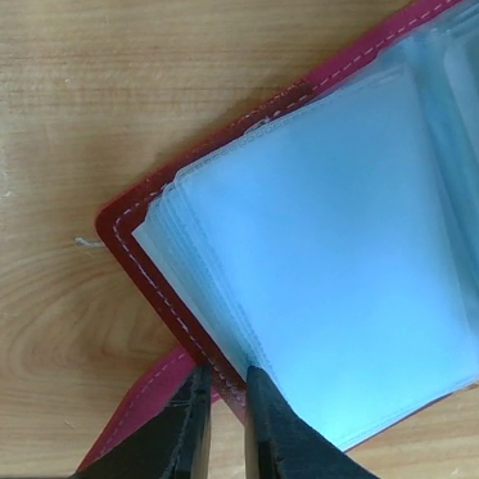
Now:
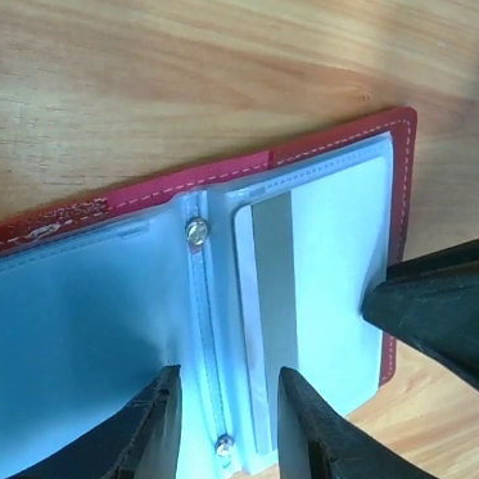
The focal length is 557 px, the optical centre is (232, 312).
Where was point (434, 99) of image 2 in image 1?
out of view
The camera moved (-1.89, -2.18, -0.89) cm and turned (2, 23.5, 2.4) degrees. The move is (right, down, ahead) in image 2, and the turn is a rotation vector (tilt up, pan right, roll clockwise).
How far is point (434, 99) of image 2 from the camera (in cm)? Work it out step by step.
In image 1: out of view, so can't triangulate
Depth by eye ≈ 17.6 cm
